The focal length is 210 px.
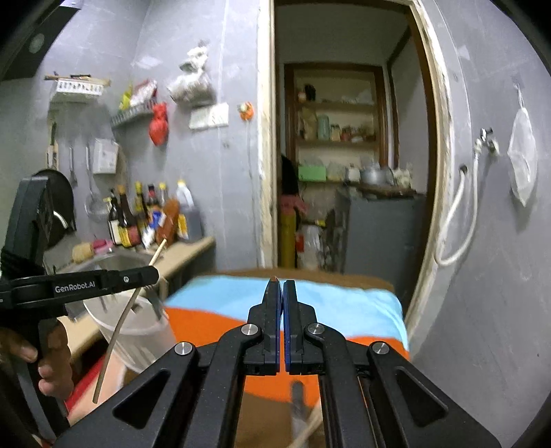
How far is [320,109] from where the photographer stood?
1813mm

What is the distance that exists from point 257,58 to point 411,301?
4.242 feet

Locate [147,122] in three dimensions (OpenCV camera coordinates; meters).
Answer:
(-0.629, -0.536, 0.785)

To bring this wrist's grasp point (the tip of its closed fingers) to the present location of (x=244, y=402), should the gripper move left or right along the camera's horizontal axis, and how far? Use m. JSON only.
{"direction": "left", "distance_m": 0.047}

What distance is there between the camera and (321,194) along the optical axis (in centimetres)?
203.8

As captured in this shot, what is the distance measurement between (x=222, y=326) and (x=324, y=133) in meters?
1.912

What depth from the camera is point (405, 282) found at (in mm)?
1170

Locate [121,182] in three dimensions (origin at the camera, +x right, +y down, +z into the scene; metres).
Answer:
(-0.792, -0.255, 0.844)

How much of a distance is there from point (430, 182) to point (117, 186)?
1.467 meters

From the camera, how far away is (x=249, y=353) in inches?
2.72

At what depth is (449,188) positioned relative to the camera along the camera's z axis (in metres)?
0.613

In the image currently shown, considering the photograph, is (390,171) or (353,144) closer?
(390,171)

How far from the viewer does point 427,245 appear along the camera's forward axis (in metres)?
0.749

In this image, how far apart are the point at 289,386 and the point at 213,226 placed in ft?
2.389

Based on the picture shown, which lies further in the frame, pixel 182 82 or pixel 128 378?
pixel 182 82

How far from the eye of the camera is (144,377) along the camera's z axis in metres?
0.047

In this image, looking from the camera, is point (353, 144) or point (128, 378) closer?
point (128, 378)

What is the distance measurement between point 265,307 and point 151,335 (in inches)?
7.98

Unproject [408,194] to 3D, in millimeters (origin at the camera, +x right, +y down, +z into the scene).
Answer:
(775, -226, 1066)

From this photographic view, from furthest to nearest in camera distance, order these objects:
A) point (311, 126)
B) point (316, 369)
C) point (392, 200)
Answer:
point (311, 126) → point (392, 200) → point (316, 369)

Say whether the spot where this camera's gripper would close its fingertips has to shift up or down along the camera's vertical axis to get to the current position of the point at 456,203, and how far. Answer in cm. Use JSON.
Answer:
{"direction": "up", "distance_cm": 13.5}

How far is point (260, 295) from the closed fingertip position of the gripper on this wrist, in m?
0.357

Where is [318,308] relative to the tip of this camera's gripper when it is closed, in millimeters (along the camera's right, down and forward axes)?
(88, 125, 297)

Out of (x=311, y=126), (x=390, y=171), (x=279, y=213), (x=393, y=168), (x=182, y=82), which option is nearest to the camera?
(x=182, y=82)

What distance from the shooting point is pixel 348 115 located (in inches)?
70.23

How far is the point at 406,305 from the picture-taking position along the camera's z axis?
3.068 feet

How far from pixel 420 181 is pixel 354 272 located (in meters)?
0.737
